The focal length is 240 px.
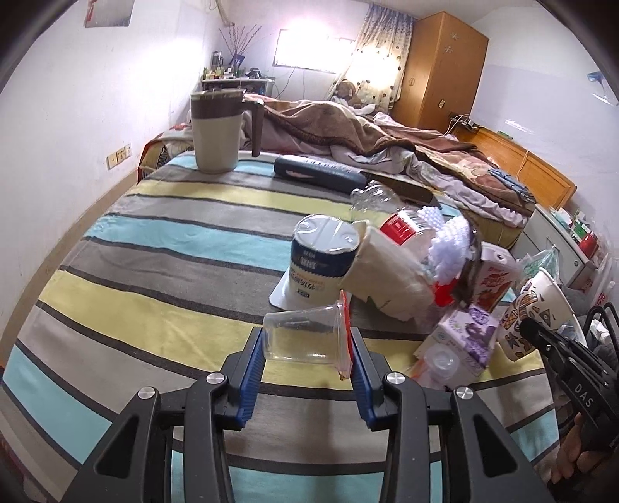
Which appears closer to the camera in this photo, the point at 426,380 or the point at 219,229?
the point at 426,380

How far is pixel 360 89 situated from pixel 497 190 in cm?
217.4

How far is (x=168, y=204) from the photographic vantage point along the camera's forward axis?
0.256 m

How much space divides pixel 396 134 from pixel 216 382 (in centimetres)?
176.7

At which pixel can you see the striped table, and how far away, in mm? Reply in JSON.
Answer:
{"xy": [155, 271], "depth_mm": 182}

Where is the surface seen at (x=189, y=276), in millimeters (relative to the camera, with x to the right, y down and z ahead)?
(-100, 5, 187)

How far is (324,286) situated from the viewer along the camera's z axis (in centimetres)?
16.3

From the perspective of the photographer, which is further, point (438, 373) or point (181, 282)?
point (181, 282)

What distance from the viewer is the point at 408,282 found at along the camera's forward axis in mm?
160

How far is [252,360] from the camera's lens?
90mm

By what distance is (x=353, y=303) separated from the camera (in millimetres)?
197

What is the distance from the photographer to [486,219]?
80.3 centimetres

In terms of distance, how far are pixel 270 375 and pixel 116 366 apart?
0.370ft

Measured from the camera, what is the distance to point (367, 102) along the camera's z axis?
2.208 meters

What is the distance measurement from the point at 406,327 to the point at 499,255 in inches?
4.49

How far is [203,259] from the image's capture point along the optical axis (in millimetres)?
204

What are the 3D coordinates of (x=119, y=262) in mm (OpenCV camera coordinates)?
(-181, -8, 178)

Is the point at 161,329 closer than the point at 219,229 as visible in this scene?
Yes
